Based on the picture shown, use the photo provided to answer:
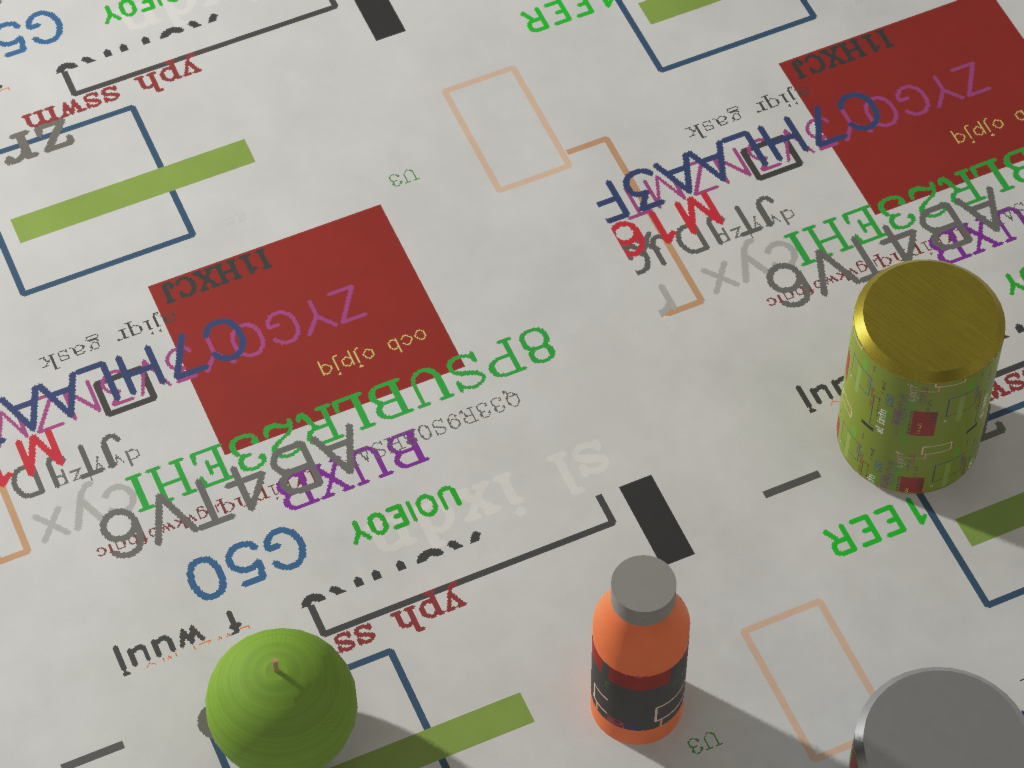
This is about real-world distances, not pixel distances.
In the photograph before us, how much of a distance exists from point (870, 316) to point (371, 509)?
275mm

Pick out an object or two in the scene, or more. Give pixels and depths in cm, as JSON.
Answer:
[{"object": "can", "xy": [919, 375], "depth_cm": 140.6}]

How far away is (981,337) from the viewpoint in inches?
55.72

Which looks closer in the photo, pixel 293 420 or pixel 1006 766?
pixel 1006 766

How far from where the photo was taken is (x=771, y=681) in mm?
1436

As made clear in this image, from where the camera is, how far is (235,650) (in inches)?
54.44

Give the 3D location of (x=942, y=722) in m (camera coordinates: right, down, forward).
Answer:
(0.204, 0.161, 1.383)

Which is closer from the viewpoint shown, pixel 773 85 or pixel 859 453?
pixel 859 453

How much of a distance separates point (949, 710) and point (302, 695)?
1.008 feet

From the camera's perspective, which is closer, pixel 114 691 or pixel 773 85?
pixel 114 691

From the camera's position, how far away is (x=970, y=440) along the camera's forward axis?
57.79 inches

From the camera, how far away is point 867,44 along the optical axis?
1.662 m

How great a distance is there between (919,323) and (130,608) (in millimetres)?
417

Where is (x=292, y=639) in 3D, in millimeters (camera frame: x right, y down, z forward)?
(-104, 121, 1381)

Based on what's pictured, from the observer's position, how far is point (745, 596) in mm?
1463

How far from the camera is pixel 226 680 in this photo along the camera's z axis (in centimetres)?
137.1

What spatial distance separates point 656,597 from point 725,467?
191 millimetres

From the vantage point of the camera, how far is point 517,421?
4.993ft
